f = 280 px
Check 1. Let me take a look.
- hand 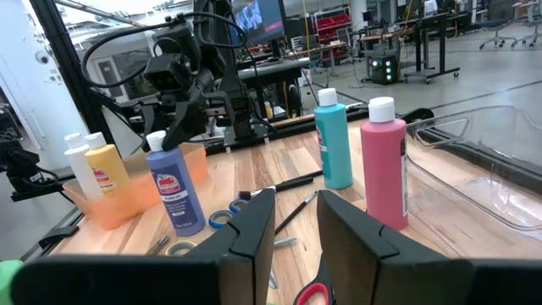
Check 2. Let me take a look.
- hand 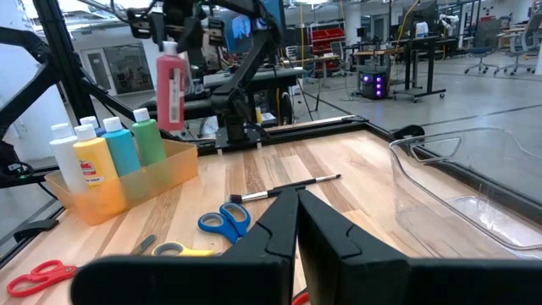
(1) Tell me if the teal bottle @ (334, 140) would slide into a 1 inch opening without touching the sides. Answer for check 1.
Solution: no
